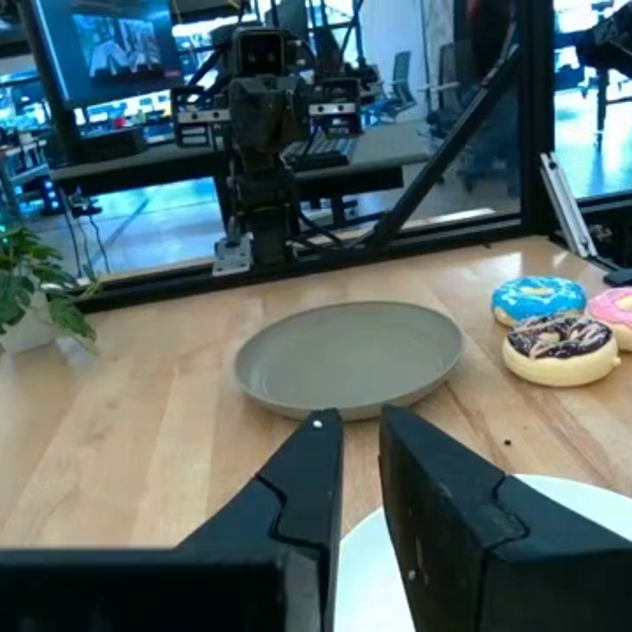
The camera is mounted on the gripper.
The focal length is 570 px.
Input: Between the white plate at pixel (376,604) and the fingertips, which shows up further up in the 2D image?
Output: the fingertips
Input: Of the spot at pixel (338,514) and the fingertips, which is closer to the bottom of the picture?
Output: the spot at pixel (338,514)
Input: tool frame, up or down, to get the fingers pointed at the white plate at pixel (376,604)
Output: down
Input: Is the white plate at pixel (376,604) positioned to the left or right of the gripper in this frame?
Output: right
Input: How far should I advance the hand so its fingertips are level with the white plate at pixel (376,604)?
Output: 10.8 centimetres
